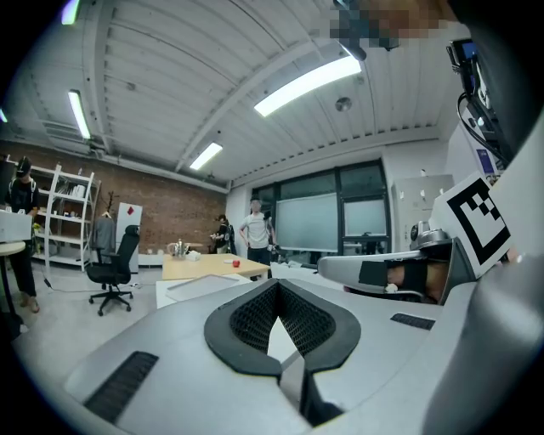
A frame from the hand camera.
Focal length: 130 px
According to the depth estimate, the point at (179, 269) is 89 cm from the camera.
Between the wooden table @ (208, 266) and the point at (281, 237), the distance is 229 cm.
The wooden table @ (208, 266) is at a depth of 114 cm.
